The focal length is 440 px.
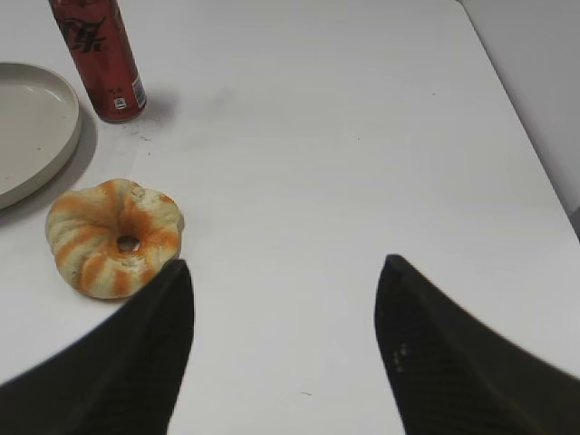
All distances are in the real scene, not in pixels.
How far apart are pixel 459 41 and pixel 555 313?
0.35 metres

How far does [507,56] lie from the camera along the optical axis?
1.661ft

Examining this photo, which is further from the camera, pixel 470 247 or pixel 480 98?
pixel 480 98

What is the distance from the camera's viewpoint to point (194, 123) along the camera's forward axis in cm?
48.3

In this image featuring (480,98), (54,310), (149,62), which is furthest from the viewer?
(149,62)

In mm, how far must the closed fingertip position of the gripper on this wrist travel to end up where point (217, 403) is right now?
230

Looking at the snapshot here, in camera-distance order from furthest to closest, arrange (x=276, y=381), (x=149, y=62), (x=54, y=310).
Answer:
(x=149, y=62) > (x=54, y=310) > (x=276, y=381)

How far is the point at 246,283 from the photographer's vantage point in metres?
0.37

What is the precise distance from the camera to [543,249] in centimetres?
36.6

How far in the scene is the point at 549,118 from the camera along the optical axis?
0.43 m

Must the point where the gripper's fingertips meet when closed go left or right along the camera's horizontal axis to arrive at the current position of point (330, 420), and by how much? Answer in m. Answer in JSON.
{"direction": "right", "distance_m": 0.027}

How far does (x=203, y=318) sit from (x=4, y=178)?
0.26 m

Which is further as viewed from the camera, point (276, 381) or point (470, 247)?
point (470, 247)

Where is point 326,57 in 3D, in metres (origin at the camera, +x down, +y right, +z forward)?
(-0.174, 0.042, 0.540)

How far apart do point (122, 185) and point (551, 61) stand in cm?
41.5

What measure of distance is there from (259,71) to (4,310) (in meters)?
0.35

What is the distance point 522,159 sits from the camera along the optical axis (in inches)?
16.76

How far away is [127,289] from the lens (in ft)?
1.13

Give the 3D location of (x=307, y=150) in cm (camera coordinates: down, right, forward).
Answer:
(-5.1, 1.6, 45.1)

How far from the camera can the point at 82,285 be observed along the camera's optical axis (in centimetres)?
34.4

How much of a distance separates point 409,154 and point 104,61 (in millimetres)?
308

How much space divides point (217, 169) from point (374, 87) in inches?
7.98

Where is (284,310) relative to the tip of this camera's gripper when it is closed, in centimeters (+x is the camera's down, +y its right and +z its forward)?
(6.1, -0.5, 22.8)

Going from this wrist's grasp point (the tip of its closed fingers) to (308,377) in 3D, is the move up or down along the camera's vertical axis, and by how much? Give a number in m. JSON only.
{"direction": "down", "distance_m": 0.101}

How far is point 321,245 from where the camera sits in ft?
1.25

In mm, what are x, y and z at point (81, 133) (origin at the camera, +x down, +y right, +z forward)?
(-72, -224, 476)

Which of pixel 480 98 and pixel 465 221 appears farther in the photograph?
pixel 480 98
